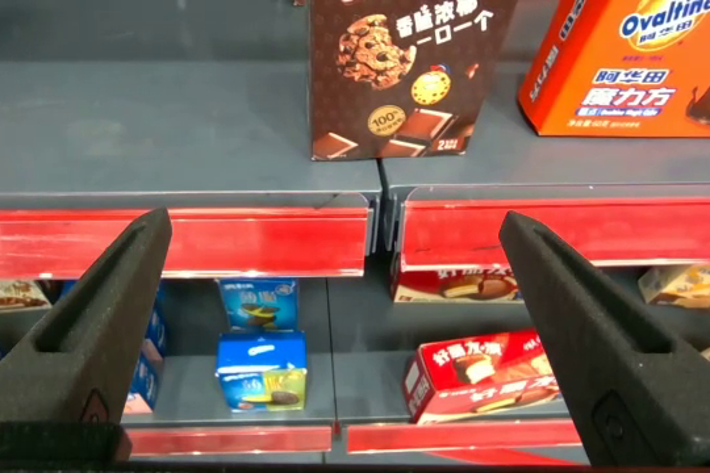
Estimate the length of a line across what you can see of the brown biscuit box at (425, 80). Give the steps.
Physical span ≈ 8.3 cm
Endpoints: (310, 80), (489, 80)
Span in pixels = 489 - 310 = 179 px
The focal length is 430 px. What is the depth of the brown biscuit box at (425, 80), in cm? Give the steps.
Distance = focal length · physical span / span in pixels = 430 · 8.3 / 179 = 19.9 cm
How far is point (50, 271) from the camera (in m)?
0.229
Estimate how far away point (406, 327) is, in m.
0.569
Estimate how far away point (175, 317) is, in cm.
56.8
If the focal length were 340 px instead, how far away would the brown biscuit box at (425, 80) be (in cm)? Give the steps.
Distance = focal length · physical span / span in pixels = 340 · 8.3 / 179 = 15.8 cm
